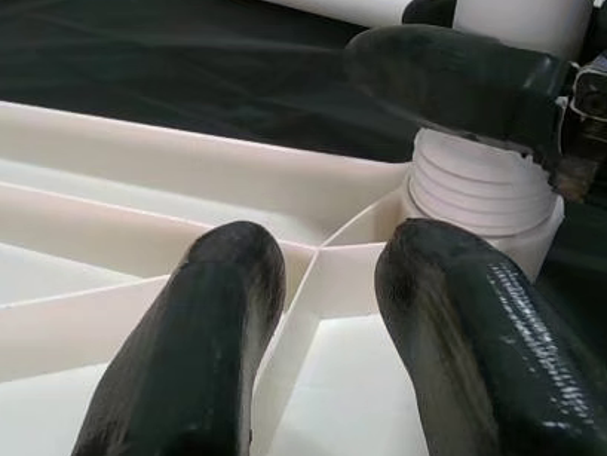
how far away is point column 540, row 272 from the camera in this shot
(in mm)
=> Approx. 253 mm
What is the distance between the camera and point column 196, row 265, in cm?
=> Approx. 8.0 cm
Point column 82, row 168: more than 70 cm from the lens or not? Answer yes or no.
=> No
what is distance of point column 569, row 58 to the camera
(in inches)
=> Approx. 6.8 in
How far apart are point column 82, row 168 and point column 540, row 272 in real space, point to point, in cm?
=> Approx. 21.7 cm
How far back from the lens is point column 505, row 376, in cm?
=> Approx. 6.2 cm
